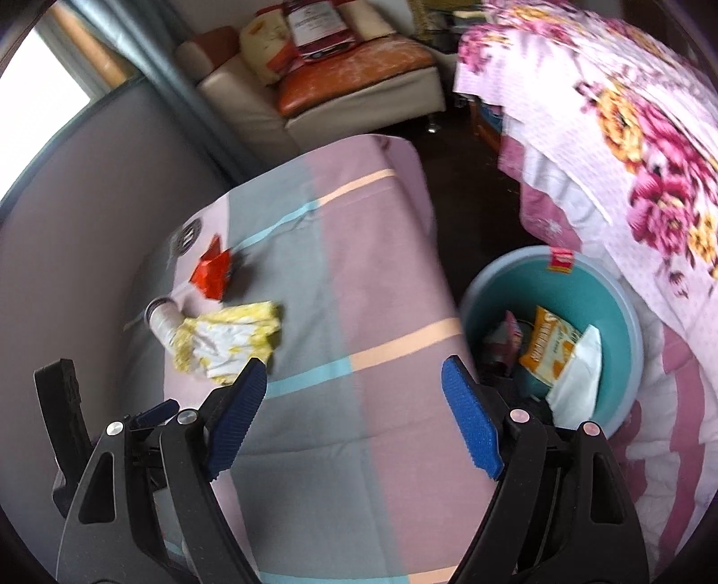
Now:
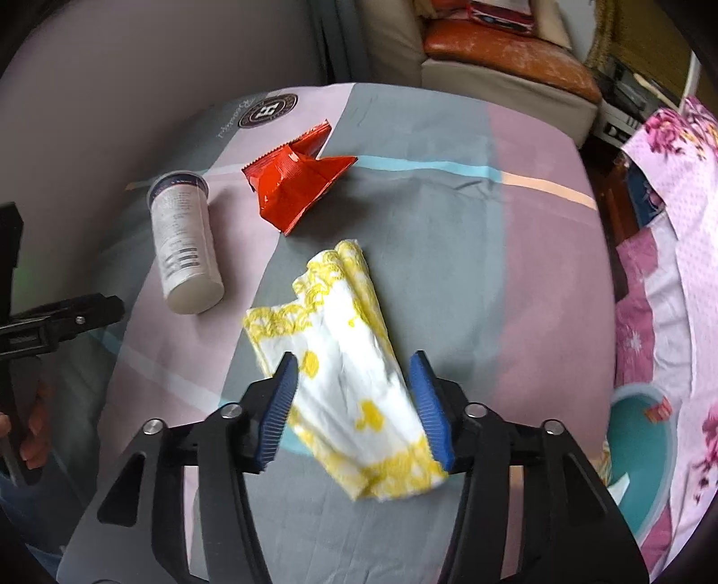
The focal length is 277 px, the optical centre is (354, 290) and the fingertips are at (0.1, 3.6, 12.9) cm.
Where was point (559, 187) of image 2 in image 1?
[359, 180]
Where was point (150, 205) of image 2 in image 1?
[148, 323]
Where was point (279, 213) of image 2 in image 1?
[212, 293]
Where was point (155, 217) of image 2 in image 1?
[155, 328]
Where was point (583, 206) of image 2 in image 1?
[378, 180]
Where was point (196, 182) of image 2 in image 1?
[167, 300]
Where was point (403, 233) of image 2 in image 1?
[274, 269]
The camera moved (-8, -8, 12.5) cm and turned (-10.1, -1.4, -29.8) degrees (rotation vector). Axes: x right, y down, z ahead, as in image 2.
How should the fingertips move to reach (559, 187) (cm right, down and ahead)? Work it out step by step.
Same point in image 1: (359, 180)
Lens distortion: too large to triangulate
Depth ≈ 17.5 cm
Right of the camera ≈ 17.4 cm
Down from the camera ≈ -8.7 cm
Offset = (right, down, depth) − fingertips = (17.4, -8.7, 17.5) − (0.1, 3.6, 12.9) = (17.3, -12.3, 4.6) cm
Between the fingers? no
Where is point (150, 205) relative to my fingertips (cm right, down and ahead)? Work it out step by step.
Same point in image 1: (148, 323)
Lens distortion: too large to triangulate
Depth ≈ 17.5 cm
Right of the camera ≈ -17.0 cm
Down from the camera ≈ -7.0 cm
Offset = (right, down, depth) − fingertips = (-17.0, -7.0, 17.5) − (0.1, 3.6, 12.9) = (-17.1, -10.6, 4.6) cm
Between the fingers? no
